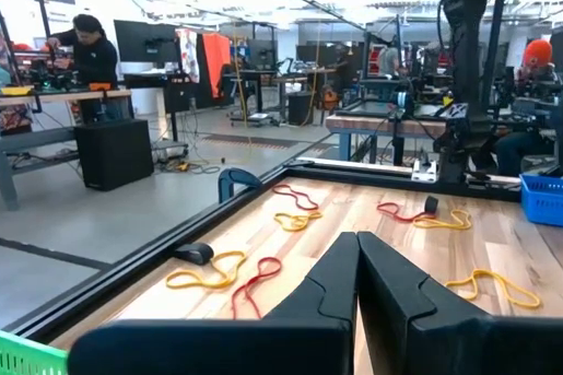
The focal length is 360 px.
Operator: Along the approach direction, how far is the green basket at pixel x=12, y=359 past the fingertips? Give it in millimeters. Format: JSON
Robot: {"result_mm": 95}
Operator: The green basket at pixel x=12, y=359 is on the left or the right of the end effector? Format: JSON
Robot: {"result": "left"}
